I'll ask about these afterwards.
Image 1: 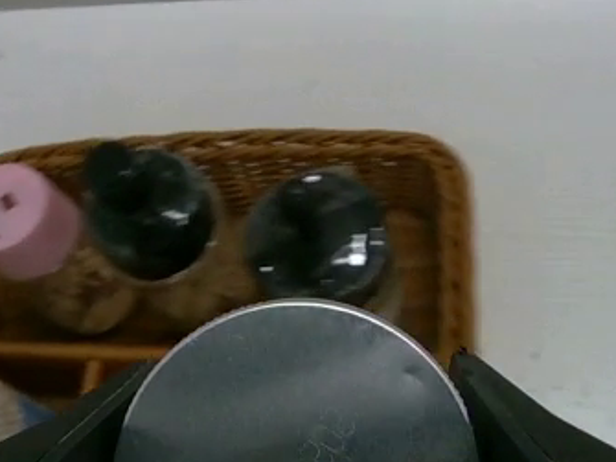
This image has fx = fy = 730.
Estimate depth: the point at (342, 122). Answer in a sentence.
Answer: The z-distance from the camera to the point at (342, 122) is 0.477 metres.
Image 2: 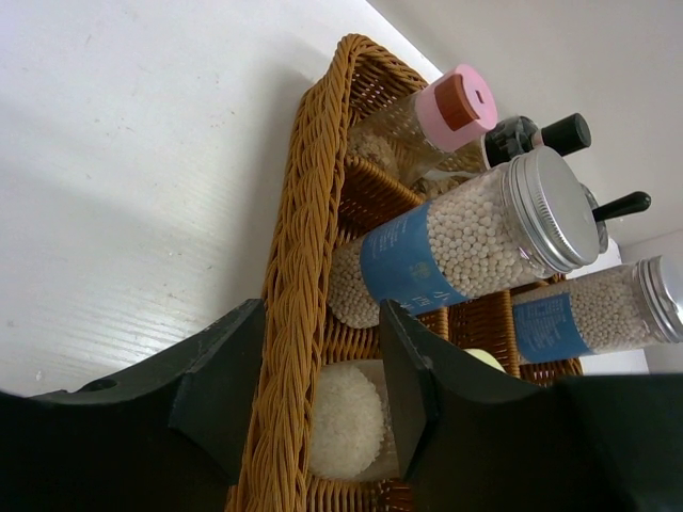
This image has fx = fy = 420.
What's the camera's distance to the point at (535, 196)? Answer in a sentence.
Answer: Along the camera's viewing axis, the point at (535, 196) is 0.170 metres out.
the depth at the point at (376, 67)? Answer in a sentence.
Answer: The camera is separated from the point at (376, 67) by 0.322 metres.
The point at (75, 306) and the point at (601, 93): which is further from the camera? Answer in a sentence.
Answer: Looking at the point at (75, 306) and the point at (601, 93), the one further back is the point at (601, 93).
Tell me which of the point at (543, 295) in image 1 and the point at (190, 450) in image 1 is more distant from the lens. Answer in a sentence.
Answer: Ranking the point at (543, 295) in image 1 and the point at (190, 450) in image 1 by depth, the farther comes out as the point at (543, 295) in image 1.
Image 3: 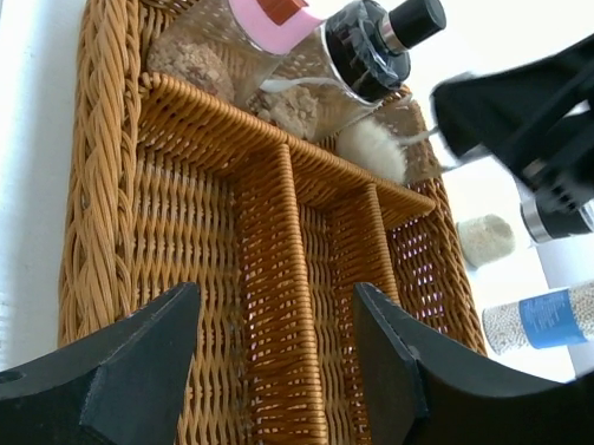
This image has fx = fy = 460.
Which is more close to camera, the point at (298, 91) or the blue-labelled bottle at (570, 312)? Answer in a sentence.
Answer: Between the point at (298, 91) and the blue-labelled bottle at (570, 312), the one closer to the camera is the point at (298, 91).
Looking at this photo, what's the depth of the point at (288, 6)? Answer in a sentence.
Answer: The point at (288, 6) lies at roughly 0.224 metres from the camera.
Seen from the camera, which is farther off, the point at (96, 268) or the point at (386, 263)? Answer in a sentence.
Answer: In this photo, of the point at (96, 268) and the point at (386, 263), the more distant one is the point at (386, 263).
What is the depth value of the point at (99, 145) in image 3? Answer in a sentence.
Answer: Relative to the camera, the point at (99, 145) in image 3 sits at a depth of 0.182 metres.
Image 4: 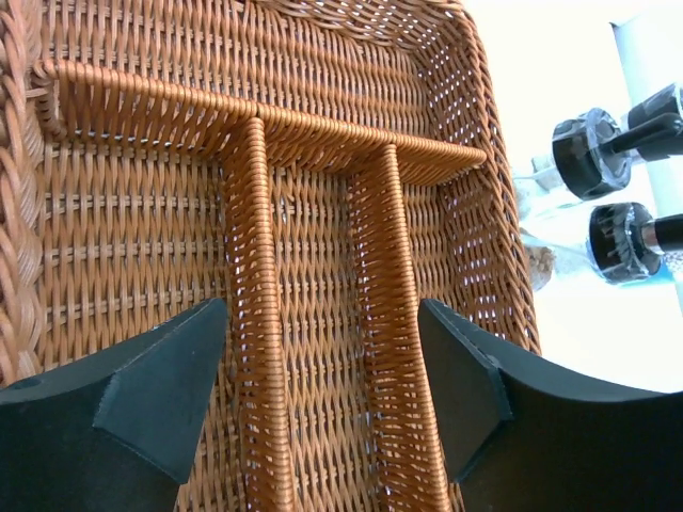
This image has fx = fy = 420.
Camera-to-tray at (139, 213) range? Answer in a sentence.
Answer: From the lens, the tray at (139, 213) is about 0.213 metres away.
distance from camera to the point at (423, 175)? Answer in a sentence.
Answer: The estimated depth of the point at (423, 175) from the camera is 0.299 metres.
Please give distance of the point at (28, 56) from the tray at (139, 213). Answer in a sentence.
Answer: Taking depth into account, the point at (28, 56) and the tray at (139, 213) are 0.079 metres apart.
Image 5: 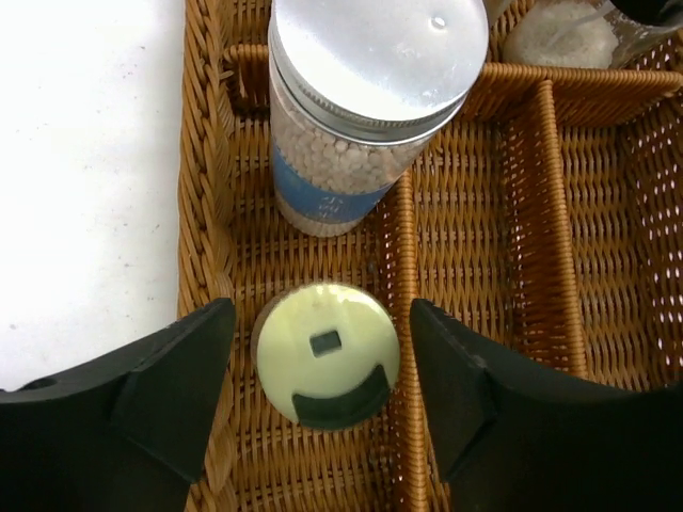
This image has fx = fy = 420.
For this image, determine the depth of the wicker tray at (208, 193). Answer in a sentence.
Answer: The camera sees the wicker tray at (208, 193) at a depth of 0.191 metres.
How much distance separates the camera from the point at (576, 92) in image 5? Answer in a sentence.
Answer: Relative to the camera, the point at (576, 92) in image 5 sits at a depth of 0.238 metres.
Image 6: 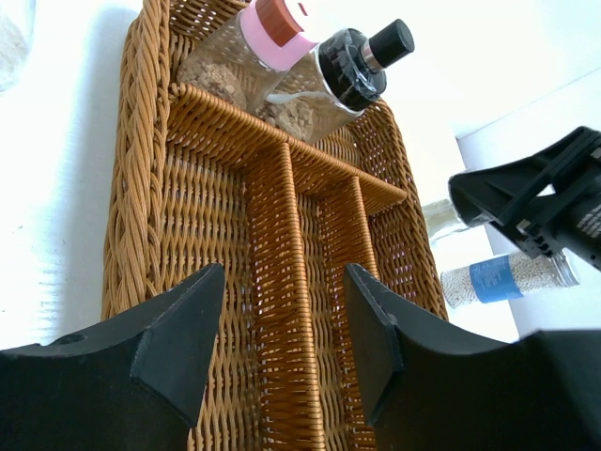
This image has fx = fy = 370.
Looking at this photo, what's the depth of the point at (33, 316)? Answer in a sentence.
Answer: Looking through the camera, the point at (33, 316) is about 0.175 metres away.
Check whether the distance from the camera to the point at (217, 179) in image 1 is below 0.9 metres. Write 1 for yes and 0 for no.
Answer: 1
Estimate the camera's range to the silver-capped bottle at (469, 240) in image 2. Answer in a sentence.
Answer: The camera is separated from the silver-capped bottle at (469, 240) in image 2 by 0.192 metres.
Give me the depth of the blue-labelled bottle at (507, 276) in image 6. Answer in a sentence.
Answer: Looking through the camera, the blue-labelled bottle at (507, 276) in image 6 is about 0.454 metres away.
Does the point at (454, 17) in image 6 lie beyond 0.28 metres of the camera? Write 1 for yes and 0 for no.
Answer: 1
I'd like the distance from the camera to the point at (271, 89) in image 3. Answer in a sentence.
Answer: Relative to the camera, the point at (271, 89) in image 3 sits at a depth of 0.303 metres.
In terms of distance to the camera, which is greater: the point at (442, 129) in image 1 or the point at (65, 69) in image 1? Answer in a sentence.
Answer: Of the point at (442, 129) in image 1 and the point at (65, 69) in image 1, the one sitting further away is the point at (65, 69) in image 1.
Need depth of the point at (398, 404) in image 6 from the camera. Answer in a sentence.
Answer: The point at (398, 404) in image 6 is at a depth of 0.074 metres.
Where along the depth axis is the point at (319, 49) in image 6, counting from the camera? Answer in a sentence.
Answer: In camera coordinates, the point at (319, 49) in image 6 has a depth of 0.268 metres.
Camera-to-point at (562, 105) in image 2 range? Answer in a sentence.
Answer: As far as I can tell, the point at (562, 105) in image 2 is 0.564 metres from the camera.
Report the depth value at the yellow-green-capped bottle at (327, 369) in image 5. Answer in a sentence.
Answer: In camera coordinates, the yellow-green-capped bottle at (327, 369) in image 5 has a depth of 0.132 metres.
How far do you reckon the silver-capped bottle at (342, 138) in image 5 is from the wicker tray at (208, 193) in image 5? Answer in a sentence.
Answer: The distance of the silver-capped bottle at (342, 138) in image 5 from the wicker tray at (208, 193) in image 5 is about 0.097 metres.
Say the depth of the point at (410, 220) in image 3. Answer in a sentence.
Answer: The point at (410, 220) in image 3 has a depth from the camera of 0.395 metres.
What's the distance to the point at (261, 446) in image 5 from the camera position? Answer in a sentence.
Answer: From where the picture was taken, the point at (261, 446) in image 5 is about 0.226 metres away.
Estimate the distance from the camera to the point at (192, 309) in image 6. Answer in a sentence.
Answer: Measured from the camera, the point at (192, 309) in image 6 is 0.111 metres away.
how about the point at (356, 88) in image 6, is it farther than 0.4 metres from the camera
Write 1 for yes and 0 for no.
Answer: 0
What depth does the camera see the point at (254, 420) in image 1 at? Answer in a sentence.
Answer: The camera is separated from the point at (254, 420) in image 1 by 0.107 metres.
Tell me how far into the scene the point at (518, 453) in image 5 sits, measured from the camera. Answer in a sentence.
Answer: The picture puts the point at (518, 453) in image 5 at a depth of 0.065 metres.
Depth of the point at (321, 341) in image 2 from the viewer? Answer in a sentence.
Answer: The scene depth at the point at (321, 341) in image 2 is 0.195 metres.
